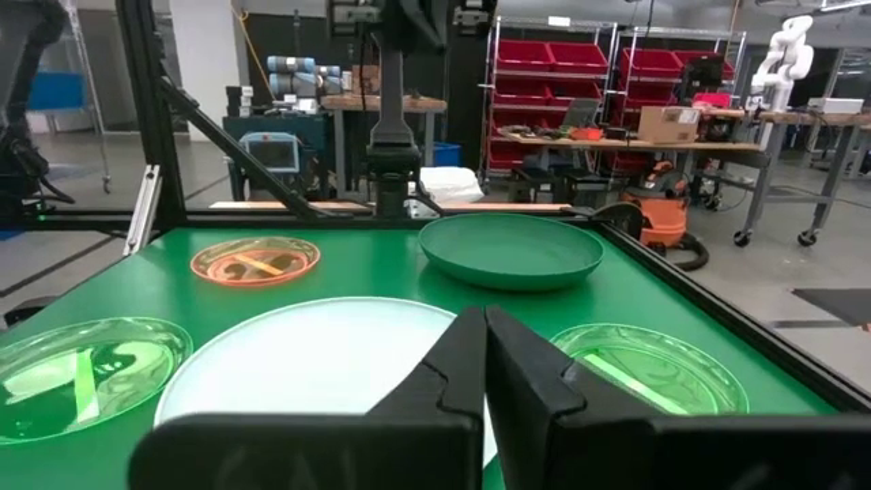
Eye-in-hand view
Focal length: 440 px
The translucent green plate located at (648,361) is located 36 cm from the end effector's fingertips.
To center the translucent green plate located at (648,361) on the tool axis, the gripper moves 18 cm right and 19 cm down.
